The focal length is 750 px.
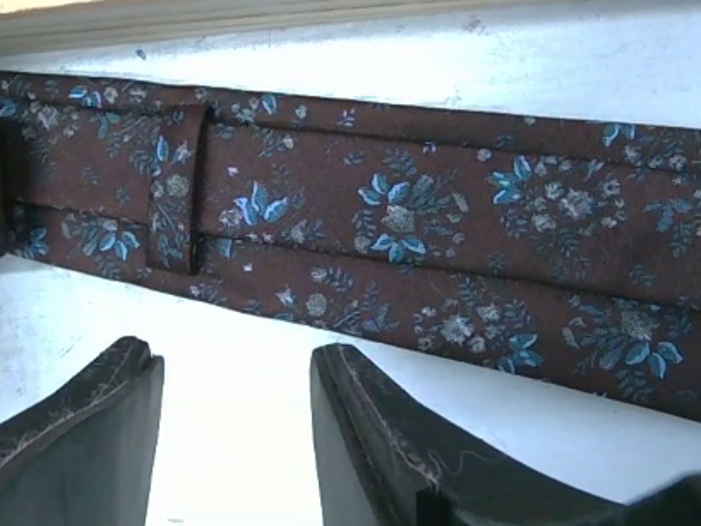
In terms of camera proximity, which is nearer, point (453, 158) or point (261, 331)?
point (453, 158)

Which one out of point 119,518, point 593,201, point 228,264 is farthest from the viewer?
point 228,264

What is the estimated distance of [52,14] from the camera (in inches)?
7.37

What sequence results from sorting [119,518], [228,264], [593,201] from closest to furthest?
[119,518] < [593,201] < [228,264]

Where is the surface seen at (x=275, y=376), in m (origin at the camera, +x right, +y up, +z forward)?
(-0.023, -0.035, 0.227)

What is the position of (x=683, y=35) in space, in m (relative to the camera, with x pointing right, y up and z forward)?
(0.083, 0.058, 0.199)

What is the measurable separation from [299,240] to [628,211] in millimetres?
85

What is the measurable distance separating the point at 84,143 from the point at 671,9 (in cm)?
16.5

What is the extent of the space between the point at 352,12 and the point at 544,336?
0.100m

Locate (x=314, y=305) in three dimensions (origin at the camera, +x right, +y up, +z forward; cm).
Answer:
(-1.1, -1.2, 21.5)

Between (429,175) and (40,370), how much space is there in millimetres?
145

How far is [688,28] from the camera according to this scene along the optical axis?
19.9 centimetres

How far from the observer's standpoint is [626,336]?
0.200 m

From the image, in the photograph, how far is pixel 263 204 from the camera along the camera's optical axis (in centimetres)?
21.1

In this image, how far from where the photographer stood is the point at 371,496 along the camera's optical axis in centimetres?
8.3

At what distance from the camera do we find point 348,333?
214 mm

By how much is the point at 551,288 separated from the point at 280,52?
0.332ft

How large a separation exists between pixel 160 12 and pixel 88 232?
7.4 centimetres

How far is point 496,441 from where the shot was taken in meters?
0.216

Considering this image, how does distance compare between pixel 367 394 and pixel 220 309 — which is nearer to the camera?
pixel 367 394

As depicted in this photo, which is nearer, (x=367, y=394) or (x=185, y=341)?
(x=367, y=394)

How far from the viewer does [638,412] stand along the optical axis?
20.9 cm

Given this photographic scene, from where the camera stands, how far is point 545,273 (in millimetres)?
201
